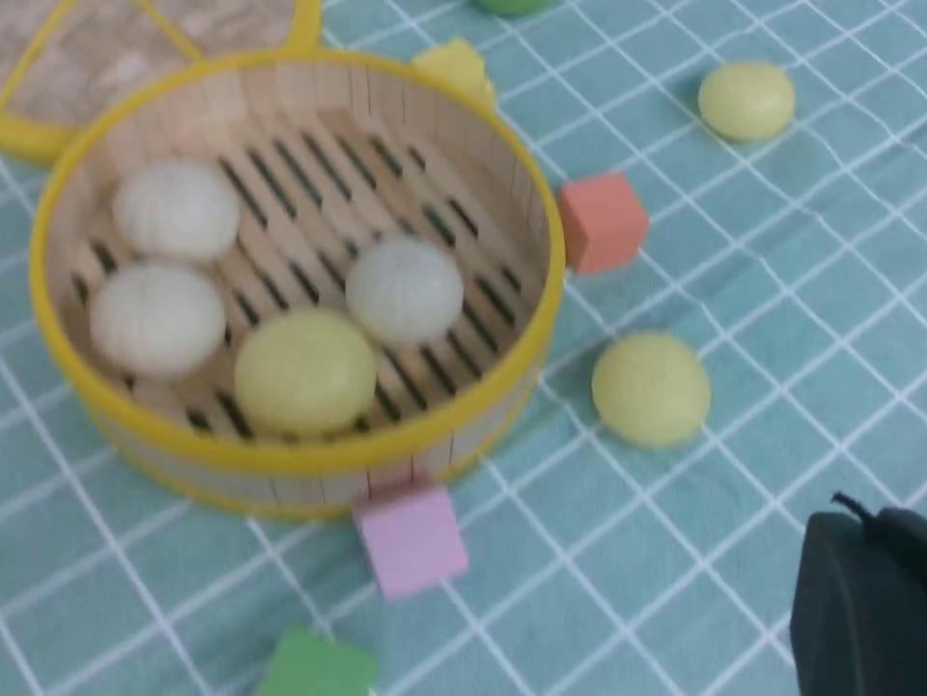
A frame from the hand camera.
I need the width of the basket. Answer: ~21.5 cm
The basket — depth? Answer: ~32.3 cm
